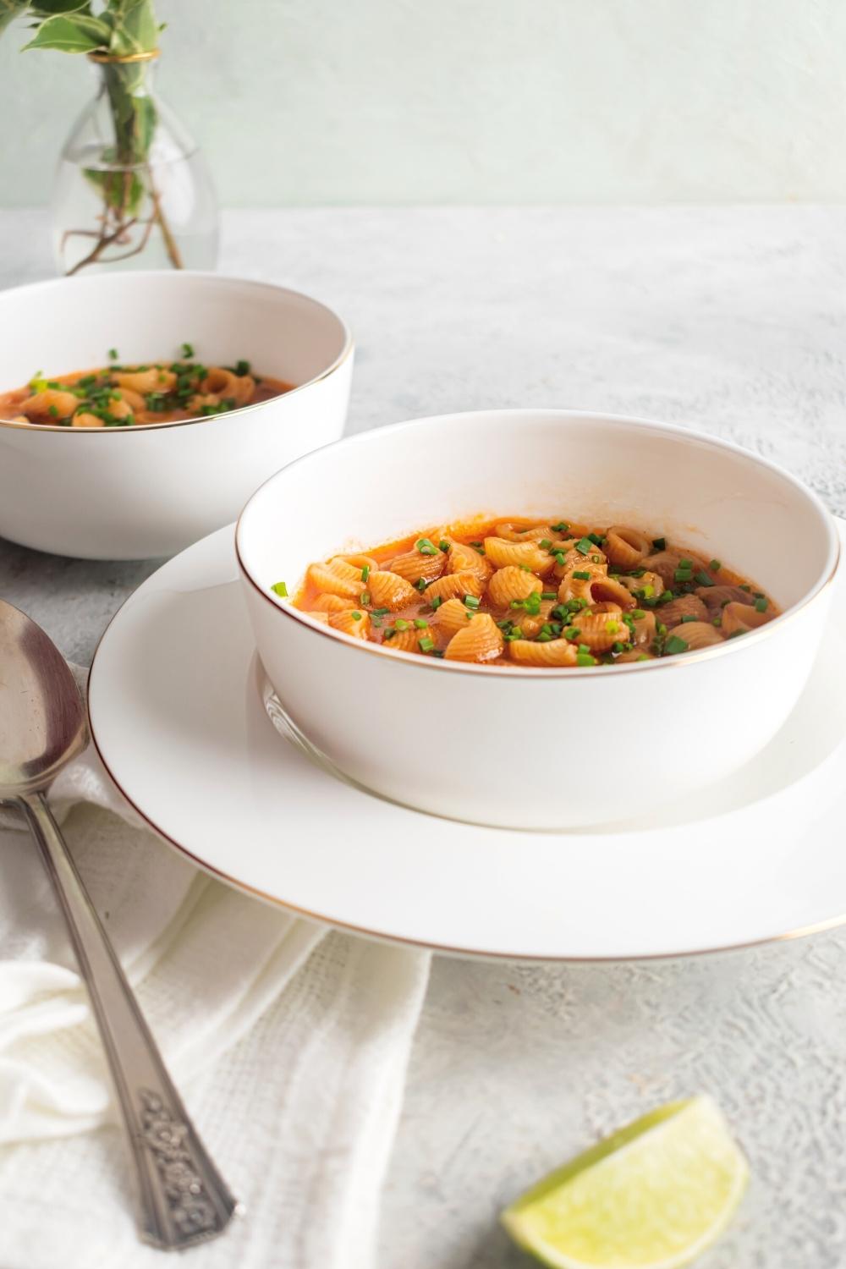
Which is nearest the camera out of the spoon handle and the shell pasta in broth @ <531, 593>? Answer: Looking at the spoon handle and the shell pasta in broth @ <531, 593>, the camera sits closer to the spoon handle.
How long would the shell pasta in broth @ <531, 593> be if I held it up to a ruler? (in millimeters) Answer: Along its longest axis, the shell pasta in broth @ <531, 593> measures 146 mm.
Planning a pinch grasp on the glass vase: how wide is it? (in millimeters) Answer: Width-wise, the glass vase comes in at 87 mm.
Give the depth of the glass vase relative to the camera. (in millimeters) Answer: In camera coordinates, the glass vase has a depth of 806 mm.
